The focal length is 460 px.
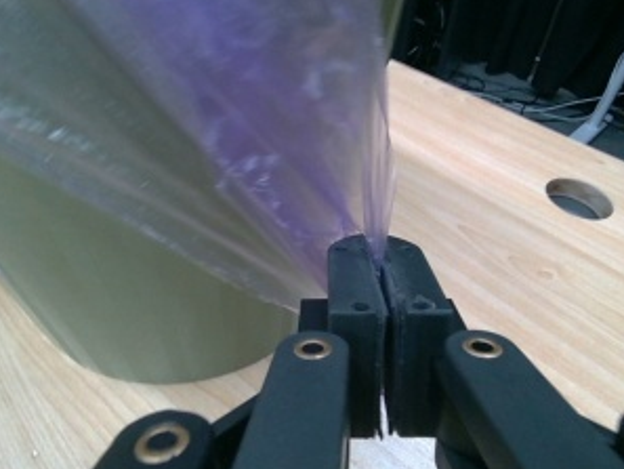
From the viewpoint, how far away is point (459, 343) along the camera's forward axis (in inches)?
2.70

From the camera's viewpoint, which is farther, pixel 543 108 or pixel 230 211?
pixel 543 108

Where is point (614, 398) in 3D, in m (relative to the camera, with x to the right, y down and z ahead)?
(0.150, 0.081, 0.218)

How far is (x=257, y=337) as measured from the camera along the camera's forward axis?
0.21 meters

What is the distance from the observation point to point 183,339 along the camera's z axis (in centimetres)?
18.4

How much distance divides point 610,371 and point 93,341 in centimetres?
24.7

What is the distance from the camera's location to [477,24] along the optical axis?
1.87 meters

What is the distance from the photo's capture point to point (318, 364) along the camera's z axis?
64 mm

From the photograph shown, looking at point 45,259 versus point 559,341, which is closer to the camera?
point 45,259

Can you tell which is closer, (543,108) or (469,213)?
(469,213)

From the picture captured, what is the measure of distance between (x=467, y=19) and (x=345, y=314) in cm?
188.2

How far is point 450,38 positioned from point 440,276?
5.149 feet

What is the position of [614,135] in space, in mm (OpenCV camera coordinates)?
(1148, -375, 1677)

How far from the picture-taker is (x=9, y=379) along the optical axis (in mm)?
207

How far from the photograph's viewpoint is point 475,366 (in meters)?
0.06

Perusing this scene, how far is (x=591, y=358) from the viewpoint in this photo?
9.20 inches

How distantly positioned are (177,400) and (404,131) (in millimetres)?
282
